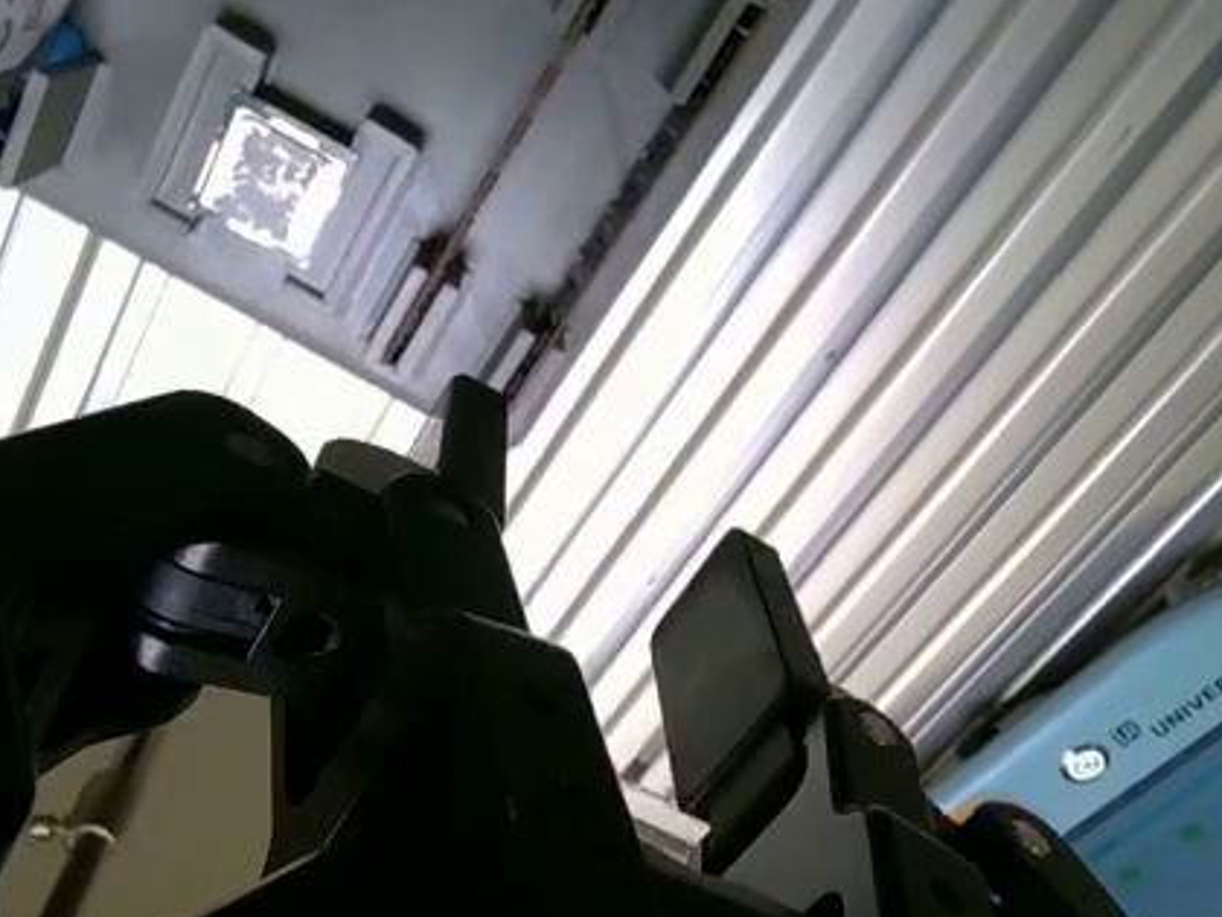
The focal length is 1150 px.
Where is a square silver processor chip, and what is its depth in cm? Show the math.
Position in the image: (272, 181)
Edges: (213, 151), (333, 211)
Apparent size = sqrt((333 - 213)^2 + (211 - 151)^2) = 134 px
Real size ≈ 3.6 cm
Depth = focal length * real size / apparent size = 1150 * 3.6 / 134 = 30.9 cm
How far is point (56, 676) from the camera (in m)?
0.095
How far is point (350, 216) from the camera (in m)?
0.334
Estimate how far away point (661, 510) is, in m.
0.398
